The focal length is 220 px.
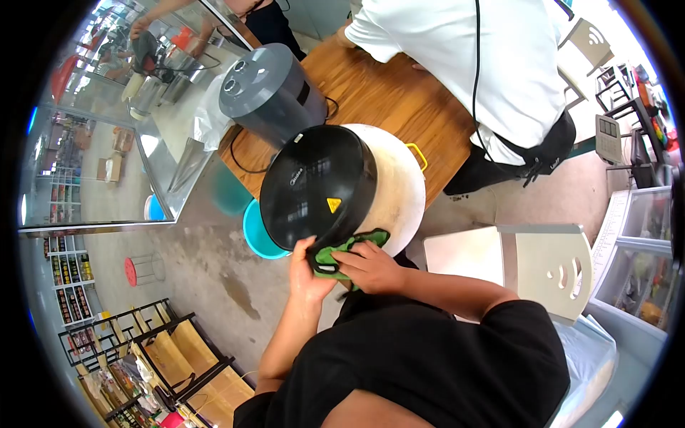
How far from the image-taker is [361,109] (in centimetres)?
63.1

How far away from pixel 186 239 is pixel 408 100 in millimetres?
2003

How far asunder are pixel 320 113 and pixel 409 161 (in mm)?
311

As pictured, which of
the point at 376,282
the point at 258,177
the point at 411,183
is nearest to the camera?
the point at 376,282

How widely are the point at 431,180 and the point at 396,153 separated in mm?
126

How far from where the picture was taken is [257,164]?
69.8 cm

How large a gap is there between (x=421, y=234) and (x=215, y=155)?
3.956 feet

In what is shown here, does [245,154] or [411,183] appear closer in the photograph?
[411,183]

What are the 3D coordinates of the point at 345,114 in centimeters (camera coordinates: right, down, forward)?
(-2.4, -33.3, 64.0)

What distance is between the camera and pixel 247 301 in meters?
1.52

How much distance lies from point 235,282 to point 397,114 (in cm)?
165.4

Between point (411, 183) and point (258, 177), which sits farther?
point (258, 177)

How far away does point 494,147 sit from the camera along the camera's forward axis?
1.414 feet

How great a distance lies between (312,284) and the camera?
35.2cm

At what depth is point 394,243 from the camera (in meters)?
0.57

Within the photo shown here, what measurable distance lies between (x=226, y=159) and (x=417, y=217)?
0.70 metres

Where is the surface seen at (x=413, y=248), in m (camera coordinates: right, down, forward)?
(0.364, 0.173, 1.285)

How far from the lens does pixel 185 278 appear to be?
1519 mm

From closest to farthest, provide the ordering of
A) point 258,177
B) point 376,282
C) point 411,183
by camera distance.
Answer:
point 376,282 < point 411,183 < point 258,177

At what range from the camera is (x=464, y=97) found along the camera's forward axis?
14.27 inches

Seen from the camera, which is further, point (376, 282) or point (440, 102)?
point (440, 102)

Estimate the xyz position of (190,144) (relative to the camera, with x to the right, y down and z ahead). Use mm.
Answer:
(-661, -306, 673)

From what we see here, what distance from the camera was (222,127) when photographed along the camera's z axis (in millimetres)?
500
